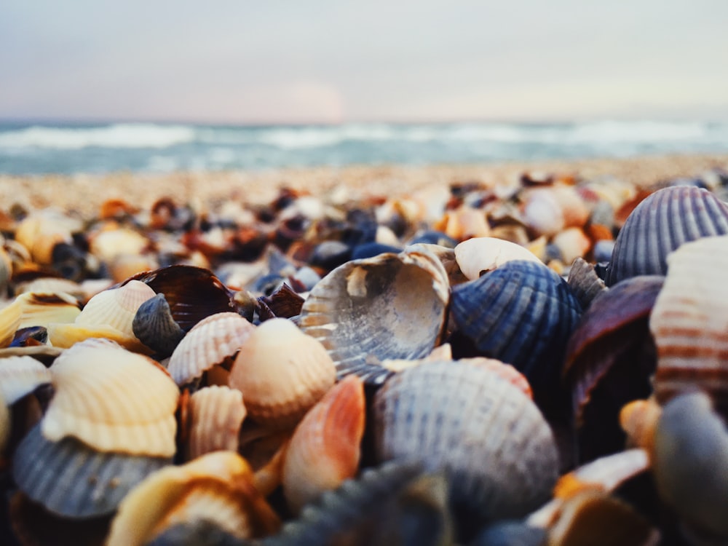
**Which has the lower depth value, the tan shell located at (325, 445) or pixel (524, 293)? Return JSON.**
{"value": "tan shell located at (325, 445)"}

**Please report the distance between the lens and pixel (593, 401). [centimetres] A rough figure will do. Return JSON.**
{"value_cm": 10}

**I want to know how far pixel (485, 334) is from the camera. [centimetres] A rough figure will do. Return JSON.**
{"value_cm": 12}

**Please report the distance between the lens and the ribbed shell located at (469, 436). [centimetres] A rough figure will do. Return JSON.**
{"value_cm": 9}

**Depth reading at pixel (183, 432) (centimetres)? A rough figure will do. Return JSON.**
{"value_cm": 10}

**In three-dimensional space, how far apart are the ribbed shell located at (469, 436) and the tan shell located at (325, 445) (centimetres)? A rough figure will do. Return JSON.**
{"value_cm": 2}

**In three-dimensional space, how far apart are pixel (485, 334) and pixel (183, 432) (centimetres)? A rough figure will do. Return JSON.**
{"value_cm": 5}

